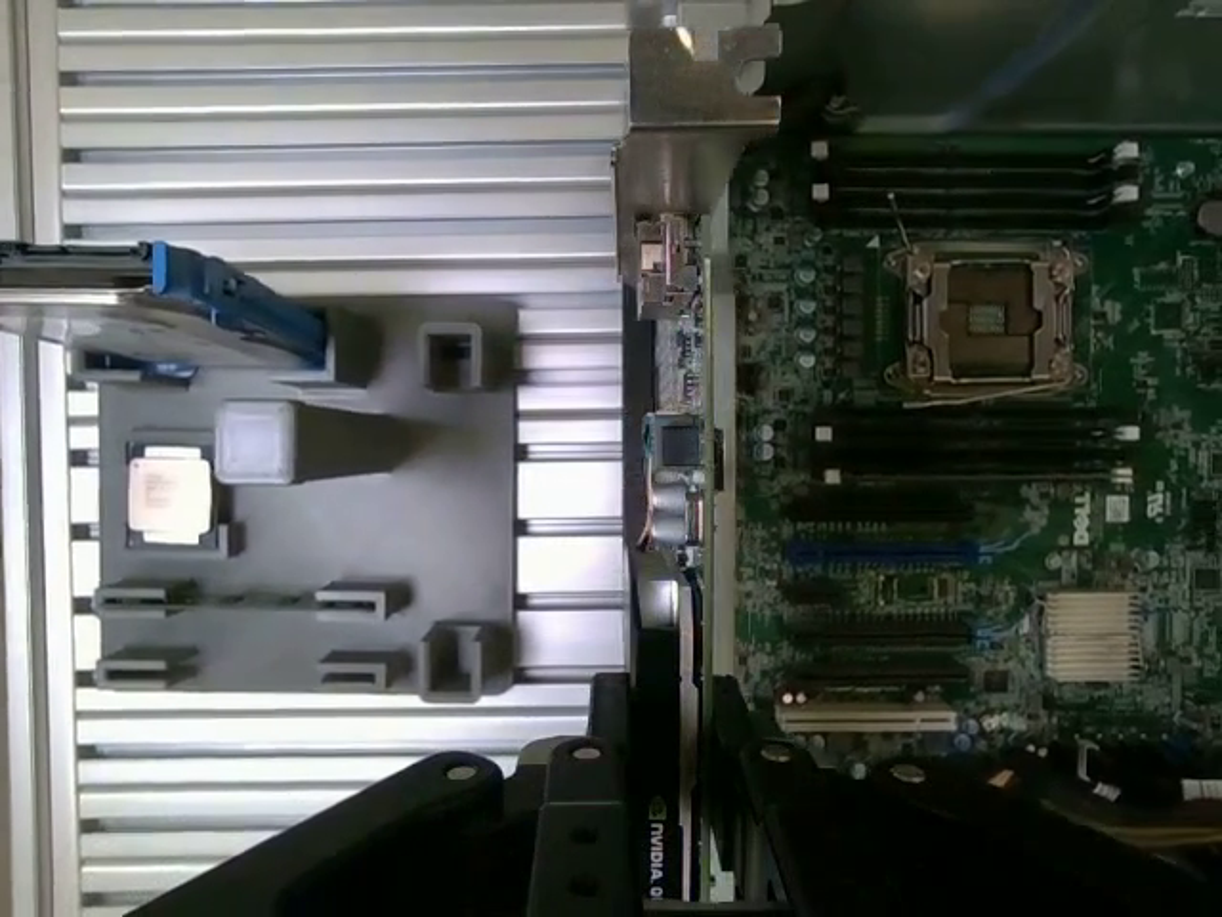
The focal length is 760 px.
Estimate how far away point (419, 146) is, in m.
0.39
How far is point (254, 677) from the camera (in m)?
0.39
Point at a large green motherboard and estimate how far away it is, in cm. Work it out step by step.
Position in the image: (982, 564)
Opposite edges: (975, 142), (984, 748)
Size in the image = √((984 − 975)² + (748 − 142)²) = 606 px
Actual size ≈ 29.9 cm
Depth = focal length × actual size / size in the image = 760 × 29.9 / 606 = 37.5 cm
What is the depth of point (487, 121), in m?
0.39
